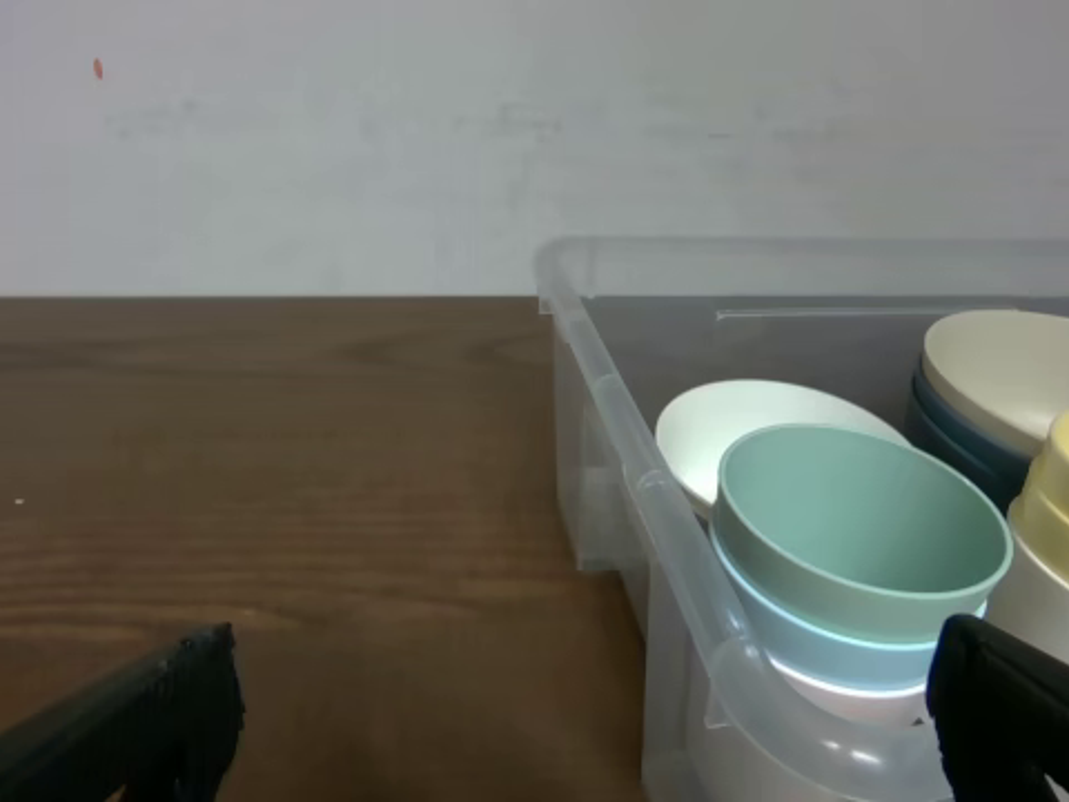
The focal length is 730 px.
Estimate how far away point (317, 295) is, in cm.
59.5
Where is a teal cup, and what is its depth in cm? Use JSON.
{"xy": [860, 533], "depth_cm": 22.9}
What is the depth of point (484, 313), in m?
0.59
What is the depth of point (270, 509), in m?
0.37
